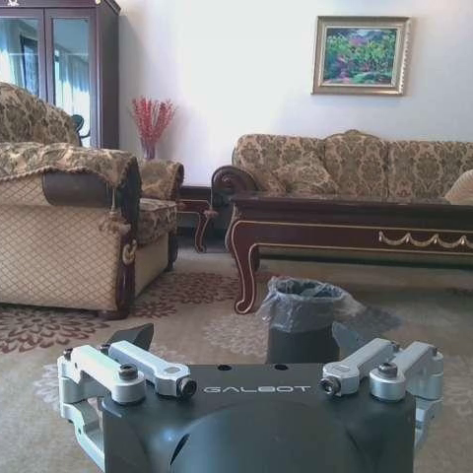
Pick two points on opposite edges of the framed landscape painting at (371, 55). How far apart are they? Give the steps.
Actual span ≈ 78.4 cm
Endpoints: (315, 54), (409, 56)
Span in pixels = sqrt((409 - 315)^2 + (56 - 54)^2) = 94 px
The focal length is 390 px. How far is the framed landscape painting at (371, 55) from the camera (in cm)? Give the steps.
Distance = focal length * actual span / span in pixels = 390 * 78.4 / 94 = 325.3 cm
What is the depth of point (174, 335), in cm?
140.6
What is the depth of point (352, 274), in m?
2.448
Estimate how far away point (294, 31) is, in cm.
332.7
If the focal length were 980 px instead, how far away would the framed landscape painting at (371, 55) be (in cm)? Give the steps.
Distance = focal length * actual span / span in pixels = 980 * 78.4 / 94 = 817.4 cm
